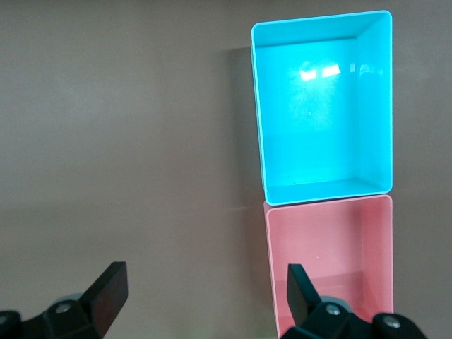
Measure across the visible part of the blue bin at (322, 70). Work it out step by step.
True span ≈ 31.9 cm
Opposite edges: (320, 17), (335, 198)
Span in the image = √((335 − 320)² + (198 − 17)²) = 182 px
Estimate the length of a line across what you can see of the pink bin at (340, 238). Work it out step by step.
True span ≈ 25.1 cm
Opposite edges: (270, 270), (392, 259)
Span in the image = √((392 − 270)² + (270 − 259)²) = 122 px
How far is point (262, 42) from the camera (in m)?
0.533
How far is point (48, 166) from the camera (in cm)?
58.6
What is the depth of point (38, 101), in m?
0.564
